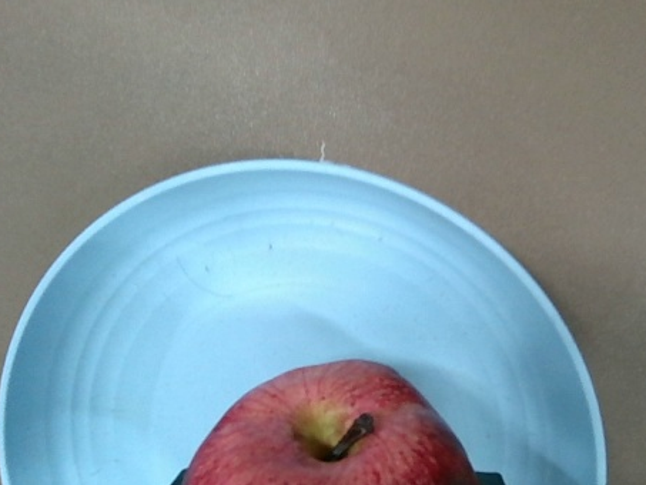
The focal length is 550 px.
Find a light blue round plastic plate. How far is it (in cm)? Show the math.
Location: (236, 274)
Opposite edges: (4, 368), (577, 352)
Size in pixels = sqrt((577 - 4)^2 + (368 - 352)^2) = 573 px
Real size: about 17.6 cm
Depth = focal length * real size / size in pixels = 550 * 17.6 / 573 = 16.9 cm
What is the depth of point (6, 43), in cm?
18.5
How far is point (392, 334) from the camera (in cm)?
18.1
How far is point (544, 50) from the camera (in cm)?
17.0
